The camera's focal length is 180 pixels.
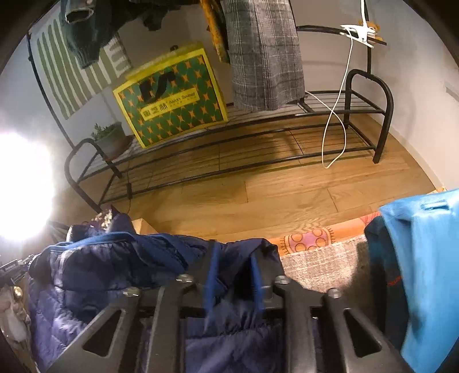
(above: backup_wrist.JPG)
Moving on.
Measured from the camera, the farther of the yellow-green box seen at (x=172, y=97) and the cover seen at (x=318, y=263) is the yellow-green box.
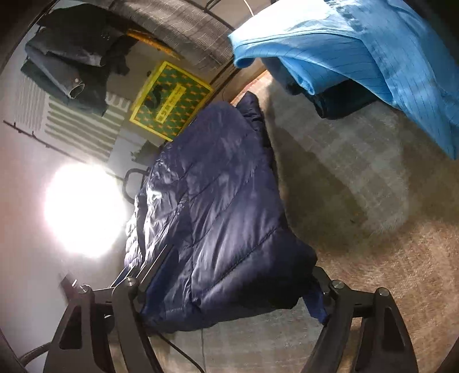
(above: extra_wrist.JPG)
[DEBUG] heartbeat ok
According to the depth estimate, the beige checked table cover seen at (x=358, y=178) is 105 millimeters from the camera.
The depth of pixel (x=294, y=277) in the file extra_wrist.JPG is 76 millimeters.
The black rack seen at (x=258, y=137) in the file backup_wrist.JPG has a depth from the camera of 860 millimeters.
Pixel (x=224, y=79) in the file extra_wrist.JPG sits 653 millimeters from the camera.
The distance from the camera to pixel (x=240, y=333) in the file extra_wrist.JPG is 132 millimeters.
